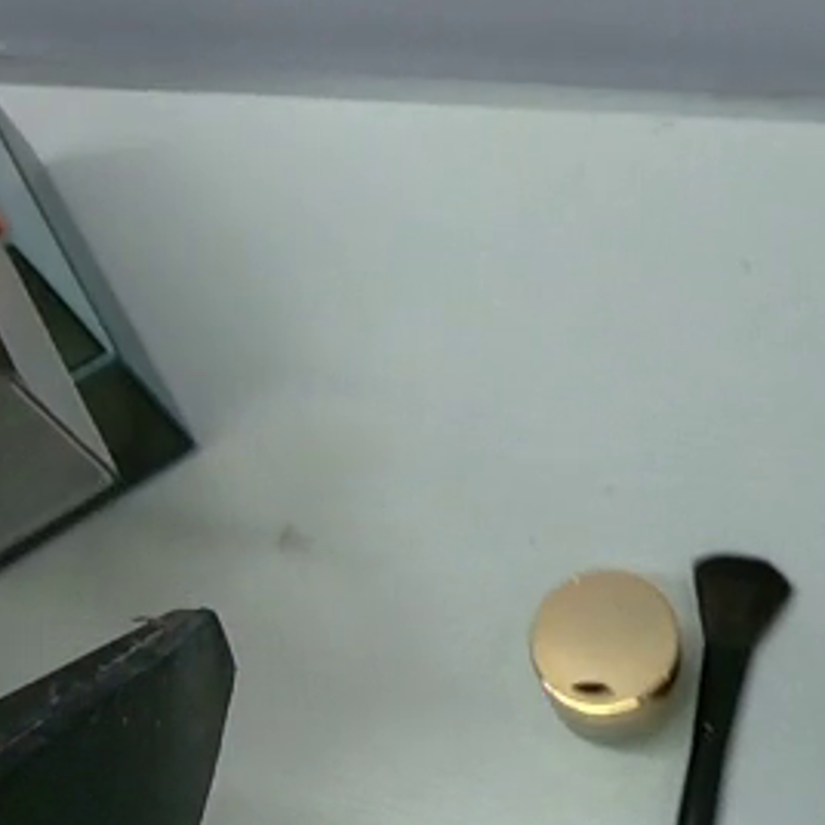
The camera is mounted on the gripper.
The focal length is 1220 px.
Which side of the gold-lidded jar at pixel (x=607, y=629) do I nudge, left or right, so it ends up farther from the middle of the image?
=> left
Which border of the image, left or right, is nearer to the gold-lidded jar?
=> right
